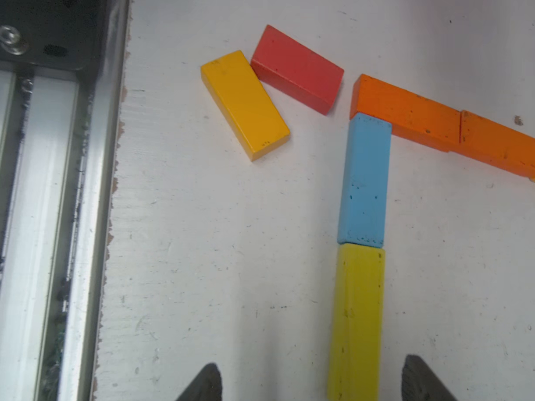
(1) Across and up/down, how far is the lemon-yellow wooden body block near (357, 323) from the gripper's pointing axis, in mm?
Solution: Right by 36 mm; down by 52 mm
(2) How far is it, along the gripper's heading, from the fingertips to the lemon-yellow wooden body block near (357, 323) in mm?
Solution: 72 mm
